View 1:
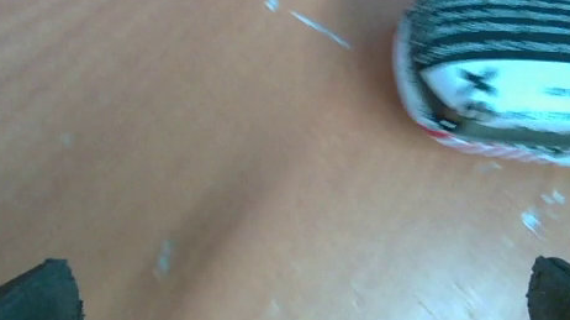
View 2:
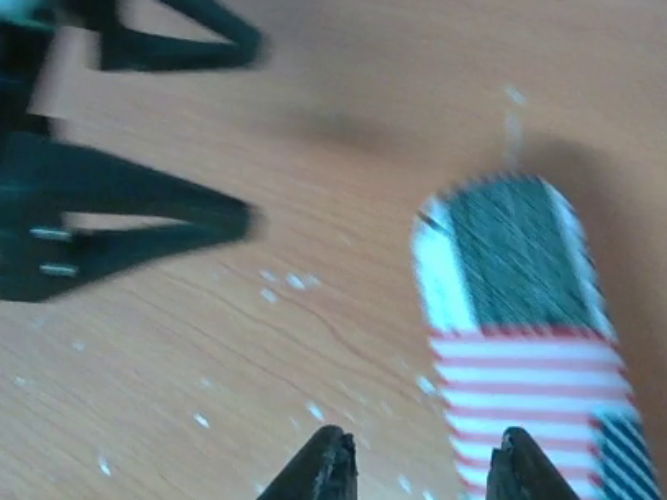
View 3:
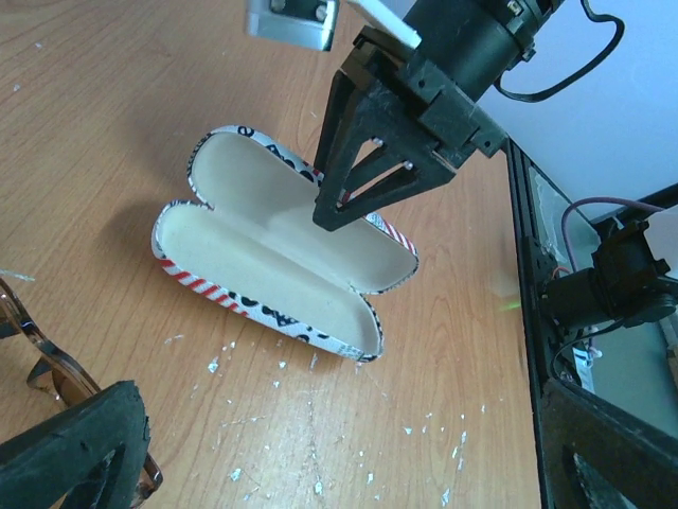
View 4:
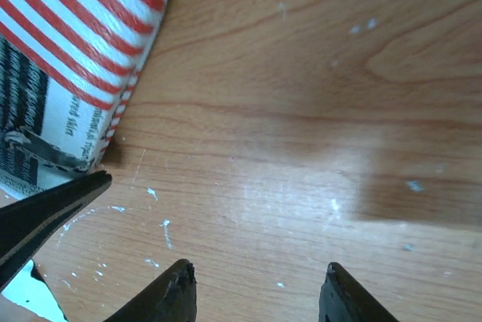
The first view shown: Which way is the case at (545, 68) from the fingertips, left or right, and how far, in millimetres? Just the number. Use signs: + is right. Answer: +71
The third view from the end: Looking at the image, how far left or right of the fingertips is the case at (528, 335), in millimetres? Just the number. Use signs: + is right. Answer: +33
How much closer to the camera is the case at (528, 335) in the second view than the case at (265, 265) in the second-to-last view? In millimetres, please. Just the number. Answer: 61
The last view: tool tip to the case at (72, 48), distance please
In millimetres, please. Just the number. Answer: 89
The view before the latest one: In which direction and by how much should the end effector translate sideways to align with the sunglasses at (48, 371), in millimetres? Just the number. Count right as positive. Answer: -111
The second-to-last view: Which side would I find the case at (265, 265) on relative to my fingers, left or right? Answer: left
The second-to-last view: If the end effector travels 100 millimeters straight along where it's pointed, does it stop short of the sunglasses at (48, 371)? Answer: No
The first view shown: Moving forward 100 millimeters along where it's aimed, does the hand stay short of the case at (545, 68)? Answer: No
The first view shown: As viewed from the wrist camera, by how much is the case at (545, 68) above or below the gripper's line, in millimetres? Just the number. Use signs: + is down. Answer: -25
